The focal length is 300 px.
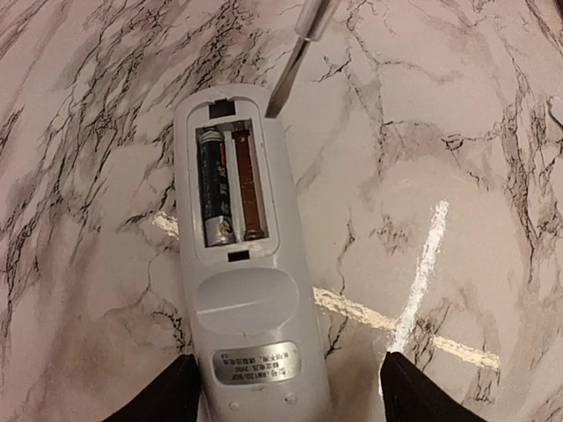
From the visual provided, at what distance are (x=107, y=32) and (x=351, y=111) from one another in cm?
17.2

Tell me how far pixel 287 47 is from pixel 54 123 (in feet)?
0.47

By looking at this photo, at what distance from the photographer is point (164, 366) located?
10.1 cm

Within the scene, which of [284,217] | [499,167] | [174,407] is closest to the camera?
[174,407]

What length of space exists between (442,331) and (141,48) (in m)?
0.22

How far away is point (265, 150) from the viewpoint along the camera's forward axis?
0.10 meters

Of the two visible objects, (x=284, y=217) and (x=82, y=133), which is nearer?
(x=284, y=217)

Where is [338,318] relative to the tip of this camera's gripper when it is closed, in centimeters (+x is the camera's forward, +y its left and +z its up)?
(1.5, -1.8, 1.4)

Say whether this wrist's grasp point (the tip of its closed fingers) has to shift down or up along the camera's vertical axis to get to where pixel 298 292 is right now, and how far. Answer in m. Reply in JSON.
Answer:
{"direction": "up", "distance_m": 0.029}

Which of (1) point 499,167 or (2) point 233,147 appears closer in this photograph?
(2) point 233,147

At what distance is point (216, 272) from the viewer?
0.09m

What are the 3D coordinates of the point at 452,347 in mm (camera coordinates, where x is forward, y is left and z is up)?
(104, -70, -55)

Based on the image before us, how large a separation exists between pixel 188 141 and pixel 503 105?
6.86 inches

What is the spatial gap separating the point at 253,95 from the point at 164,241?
0.07 meters

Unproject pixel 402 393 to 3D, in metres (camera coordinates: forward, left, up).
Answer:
(0.073, -0.034, -0.052)

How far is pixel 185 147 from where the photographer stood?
0.10 metres

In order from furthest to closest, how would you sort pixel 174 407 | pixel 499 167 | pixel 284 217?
pixel 499 167 > pixel 284 217 > pixel 174 407

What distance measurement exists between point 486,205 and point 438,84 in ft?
0.23

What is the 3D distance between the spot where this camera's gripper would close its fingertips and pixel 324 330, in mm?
21

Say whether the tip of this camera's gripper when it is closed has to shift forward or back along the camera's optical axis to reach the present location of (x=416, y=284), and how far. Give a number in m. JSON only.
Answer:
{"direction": "forward", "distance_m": 0.018}

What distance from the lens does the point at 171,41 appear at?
5.71 inches

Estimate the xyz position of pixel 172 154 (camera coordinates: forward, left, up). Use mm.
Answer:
(125, 51, 28)

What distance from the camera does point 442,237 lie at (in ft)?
0.38

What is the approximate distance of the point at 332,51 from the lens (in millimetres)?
142

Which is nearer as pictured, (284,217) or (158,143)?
(284,217)

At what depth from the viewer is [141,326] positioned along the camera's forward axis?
0.10 meters

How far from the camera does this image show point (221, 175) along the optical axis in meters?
0.10
